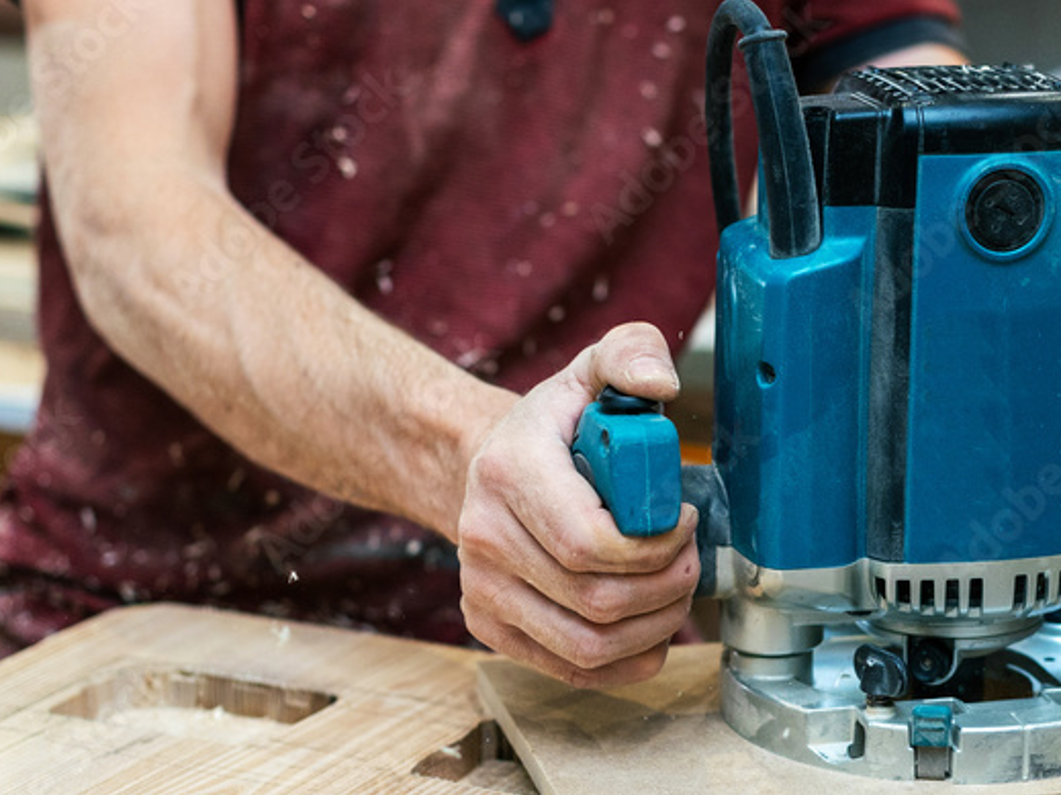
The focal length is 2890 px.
Question: From the camera, how far is the blue plunge router? (in centimetres)
Answer: About 113.0 cm.

